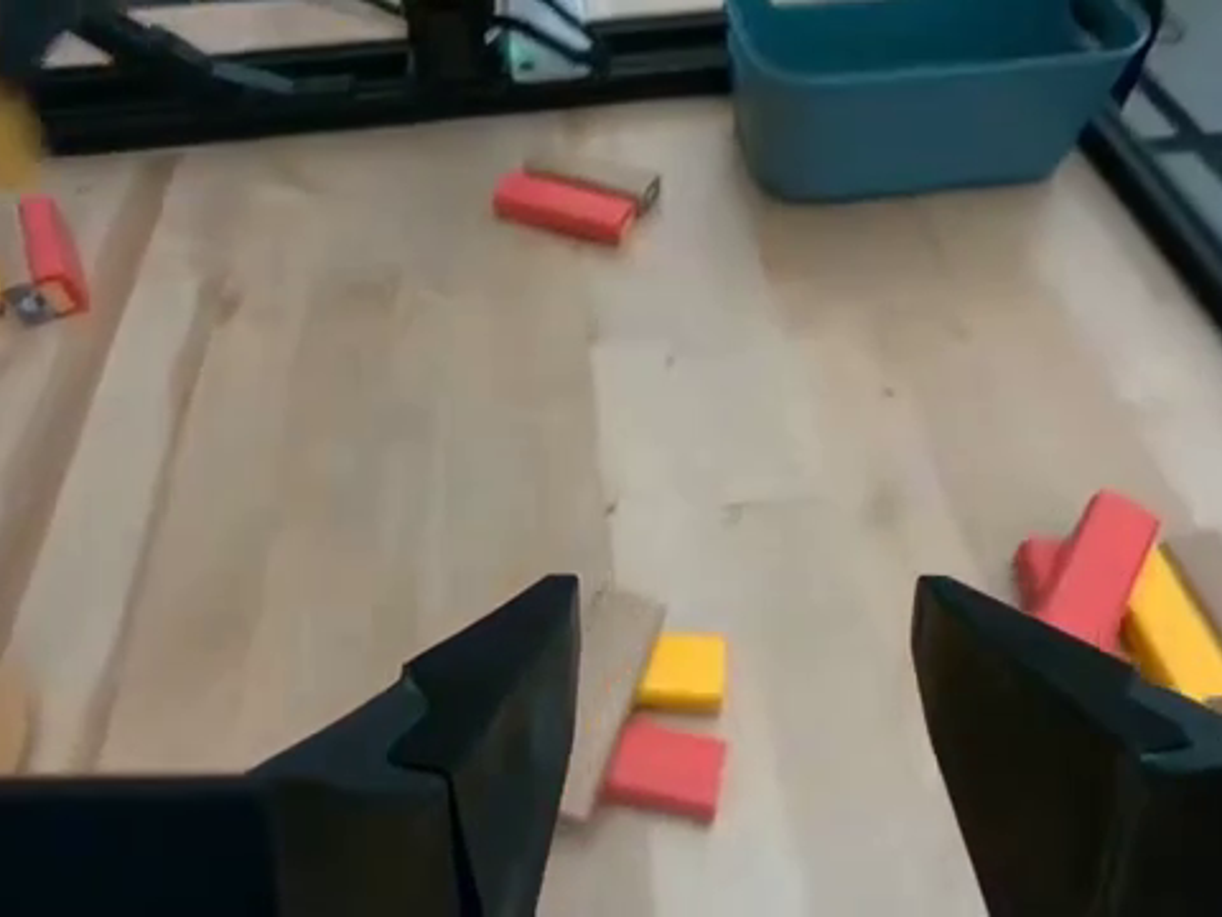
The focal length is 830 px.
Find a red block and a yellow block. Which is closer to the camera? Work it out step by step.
Red block: pixel (586, 215), depth ≈ 43.4 cm
Yellow block: pixel (683, 683), depth ≈ 28.2 cm
Comparison: 28.2 < 43.4
Closer: yellow block
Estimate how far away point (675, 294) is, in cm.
41.8
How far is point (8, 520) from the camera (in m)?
0.344
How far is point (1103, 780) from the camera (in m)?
0.064
